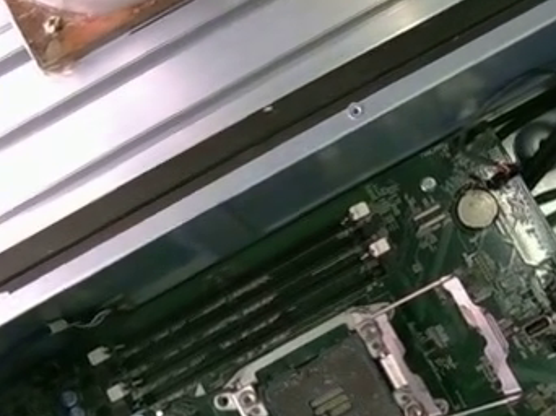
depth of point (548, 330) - 314 millimetres.
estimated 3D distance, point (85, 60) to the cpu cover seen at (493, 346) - 271 millimetres.
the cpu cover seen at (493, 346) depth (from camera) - 267 millimetres.
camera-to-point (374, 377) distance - 315 millimetres.
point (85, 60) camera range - 381 millimetres.
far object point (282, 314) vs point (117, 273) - Point (282, 314).
